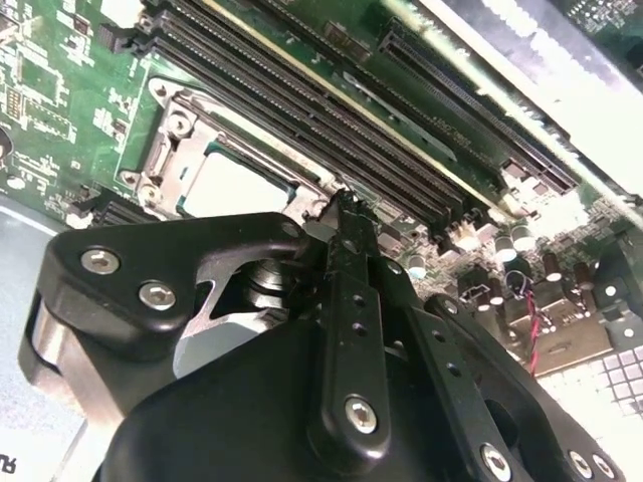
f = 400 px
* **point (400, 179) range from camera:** 162 mm
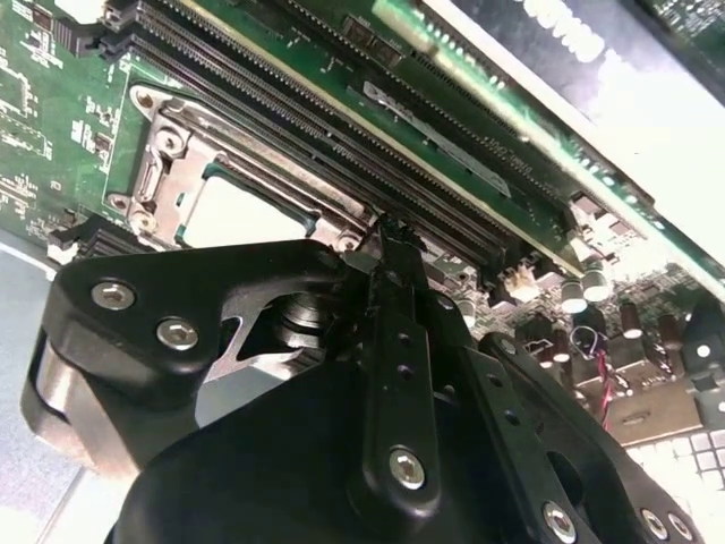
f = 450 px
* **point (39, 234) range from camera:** 208 mm
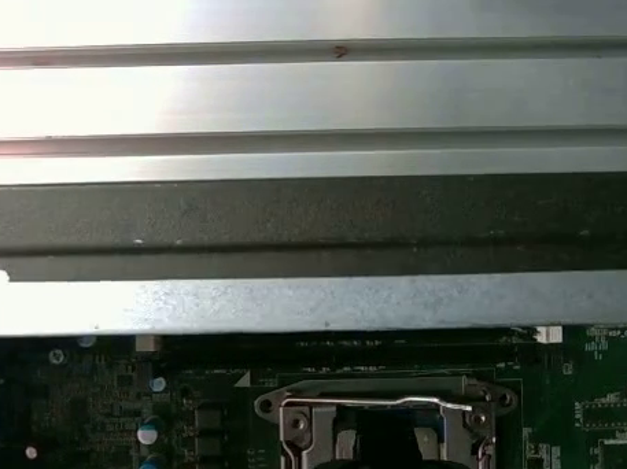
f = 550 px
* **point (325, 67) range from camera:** 241 mm
